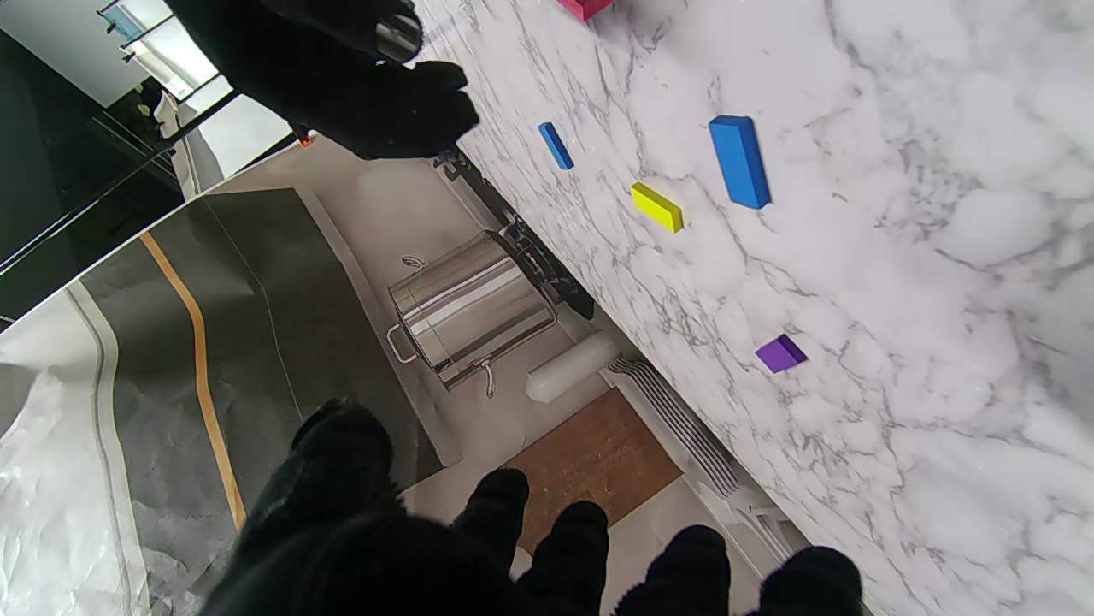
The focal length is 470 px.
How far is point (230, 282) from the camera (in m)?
0.987
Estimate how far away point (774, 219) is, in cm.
22.6
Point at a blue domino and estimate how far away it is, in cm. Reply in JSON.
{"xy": [731, 129], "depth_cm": 20.1}
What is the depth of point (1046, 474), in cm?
18.0
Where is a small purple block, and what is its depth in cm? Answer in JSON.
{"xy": [780, 353], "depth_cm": 30.3}
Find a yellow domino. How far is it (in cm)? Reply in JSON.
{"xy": [659, 208], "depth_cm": 31.5}
